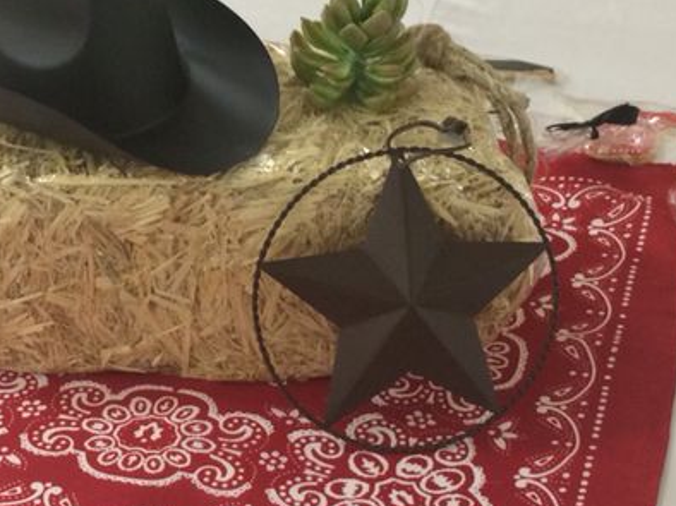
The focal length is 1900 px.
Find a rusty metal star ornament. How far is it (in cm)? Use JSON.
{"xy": [405, 299], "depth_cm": 99.7}
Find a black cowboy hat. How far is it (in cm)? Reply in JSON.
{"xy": [107, 55], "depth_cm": 102.4}
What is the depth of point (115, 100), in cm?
102.9
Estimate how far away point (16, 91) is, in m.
1.030
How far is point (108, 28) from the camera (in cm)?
102.8
